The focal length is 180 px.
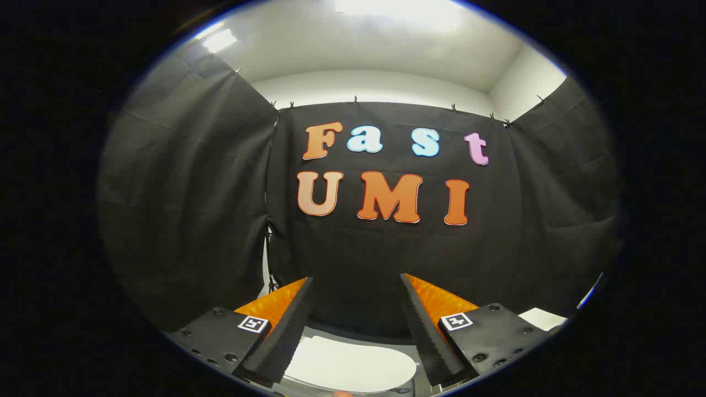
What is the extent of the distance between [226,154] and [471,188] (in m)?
1.62

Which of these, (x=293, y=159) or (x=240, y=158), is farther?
(x=293, y=159)

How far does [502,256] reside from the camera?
0.91 m

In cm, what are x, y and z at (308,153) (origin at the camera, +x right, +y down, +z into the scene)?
(-37.2, -44.7, 124.7)

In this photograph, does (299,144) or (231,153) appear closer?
(231,153)

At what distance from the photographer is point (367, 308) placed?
3.514ft

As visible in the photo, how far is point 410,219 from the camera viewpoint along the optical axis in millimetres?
1054

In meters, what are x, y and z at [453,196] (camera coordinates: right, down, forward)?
(0.589, -0.066, 1.025)

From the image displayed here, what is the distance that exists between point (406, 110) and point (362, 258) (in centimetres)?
125.5

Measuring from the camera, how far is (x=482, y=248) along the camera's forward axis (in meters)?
0.95

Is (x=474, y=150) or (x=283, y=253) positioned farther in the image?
(x=283, y=253)

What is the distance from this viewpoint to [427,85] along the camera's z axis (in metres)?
1.29

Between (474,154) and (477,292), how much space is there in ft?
3.63

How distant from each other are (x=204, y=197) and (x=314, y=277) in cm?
96.2

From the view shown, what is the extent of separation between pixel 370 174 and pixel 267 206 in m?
0.81

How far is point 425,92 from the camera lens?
128.1 cm

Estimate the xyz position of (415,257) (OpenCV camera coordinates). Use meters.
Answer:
(0.342, 0.364, 1.027)

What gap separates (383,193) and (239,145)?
1065 mm

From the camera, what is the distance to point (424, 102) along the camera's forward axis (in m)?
1.26

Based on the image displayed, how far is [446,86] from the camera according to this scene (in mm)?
1290

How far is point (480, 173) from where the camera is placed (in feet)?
3.32
